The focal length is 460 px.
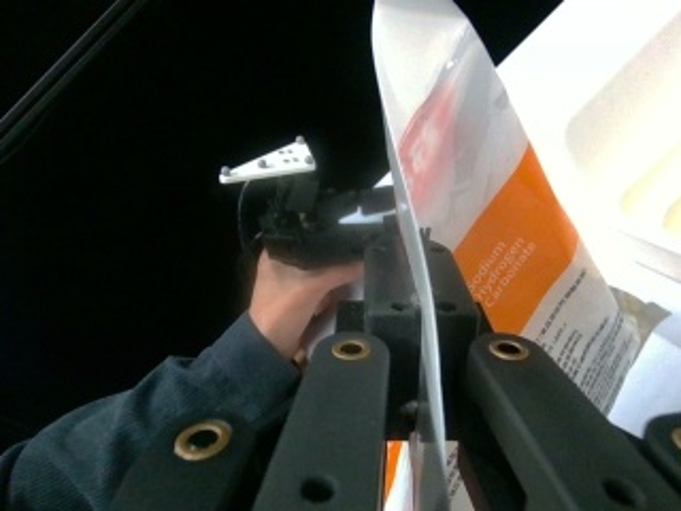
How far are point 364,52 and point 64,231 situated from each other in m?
0.790

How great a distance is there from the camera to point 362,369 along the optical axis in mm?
69

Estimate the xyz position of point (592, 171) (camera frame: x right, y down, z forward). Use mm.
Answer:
(146, -49, 262)

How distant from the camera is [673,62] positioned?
259 millimetres

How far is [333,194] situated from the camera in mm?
435

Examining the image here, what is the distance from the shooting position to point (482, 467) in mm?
70

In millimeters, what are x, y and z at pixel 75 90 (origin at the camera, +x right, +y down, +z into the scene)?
(-537, -336, 953)

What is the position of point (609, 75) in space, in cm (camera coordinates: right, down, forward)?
(15.3, -10.2, 25.5)

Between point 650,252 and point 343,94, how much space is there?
0.963 meters

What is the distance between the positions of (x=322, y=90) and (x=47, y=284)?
2.520 ft

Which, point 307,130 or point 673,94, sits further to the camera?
point 307,130

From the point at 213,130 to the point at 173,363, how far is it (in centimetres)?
76.7

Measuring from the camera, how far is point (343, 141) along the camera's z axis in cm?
114.0

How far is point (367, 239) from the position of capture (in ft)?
1.219

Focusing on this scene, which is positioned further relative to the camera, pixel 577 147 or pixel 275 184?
pixel 275 184

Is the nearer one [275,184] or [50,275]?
[275,184]

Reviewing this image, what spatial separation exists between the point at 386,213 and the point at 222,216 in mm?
774

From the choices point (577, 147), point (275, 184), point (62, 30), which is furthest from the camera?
point (62, 30)

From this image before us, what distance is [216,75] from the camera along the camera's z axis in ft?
3.341

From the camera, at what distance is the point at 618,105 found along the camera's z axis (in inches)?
10.16

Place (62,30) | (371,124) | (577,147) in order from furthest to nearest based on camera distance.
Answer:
(371,124)
(62,30)
(577,147)

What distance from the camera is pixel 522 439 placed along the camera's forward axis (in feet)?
0.181

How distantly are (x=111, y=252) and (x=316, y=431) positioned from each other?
1158 millimetres
